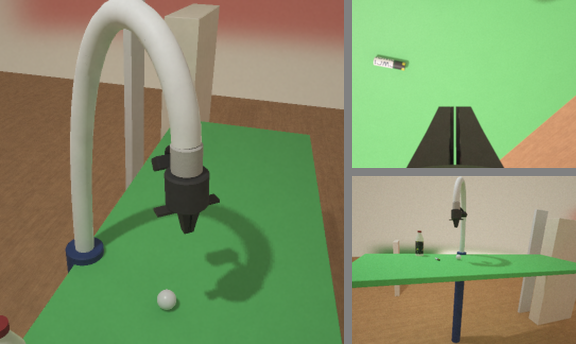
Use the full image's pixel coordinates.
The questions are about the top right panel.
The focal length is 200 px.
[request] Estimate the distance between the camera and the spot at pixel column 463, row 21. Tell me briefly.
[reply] Looks like 31.3 cm.
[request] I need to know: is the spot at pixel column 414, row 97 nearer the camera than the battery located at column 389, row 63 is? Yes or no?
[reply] no
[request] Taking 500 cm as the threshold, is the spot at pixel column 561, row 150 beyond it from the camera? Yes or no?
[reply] no
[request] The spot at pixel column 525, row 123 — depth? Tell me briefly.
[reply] Close to 44.0 cm.
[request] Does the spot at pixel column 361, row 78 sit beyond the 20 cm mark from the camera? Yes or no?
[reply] yes
